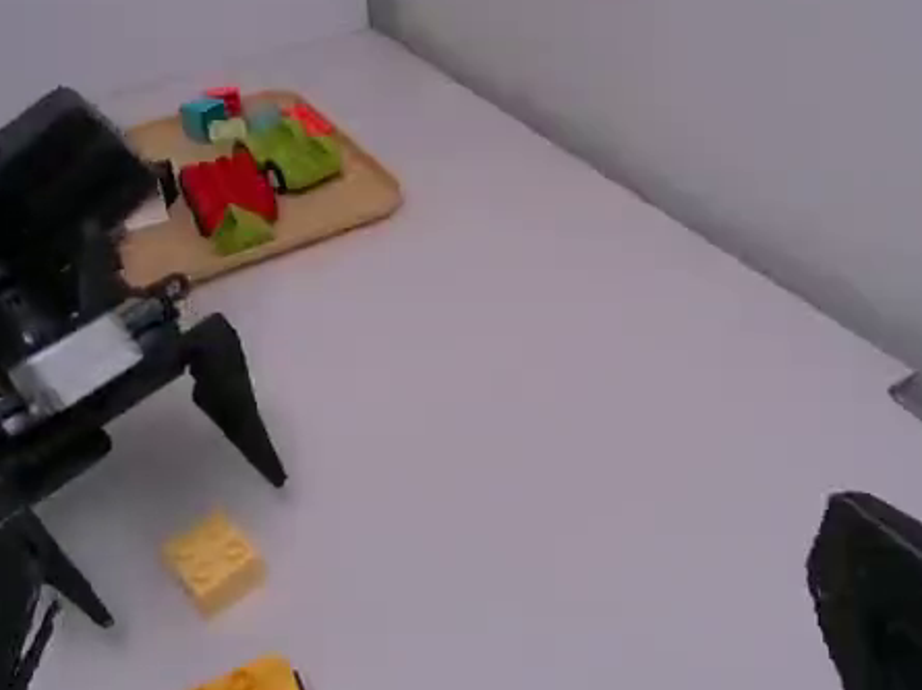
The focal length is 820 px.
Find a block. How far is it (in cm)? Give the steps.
Location: (212, 558)
Opposite edges: (193, 529), (240, 597)
Apparent span = sqrt((240 - 193)**2 + (597 - 529)**2) = 83 px
Physical span ~ 3.9 cm
Depth = focal length * physical span / apparent span = 820 * 3.9 / 83 = 38.5 cm
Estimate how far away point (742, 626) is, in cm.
34.6
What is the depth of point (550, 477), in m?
0.42
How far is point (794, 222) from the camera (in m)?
0.54
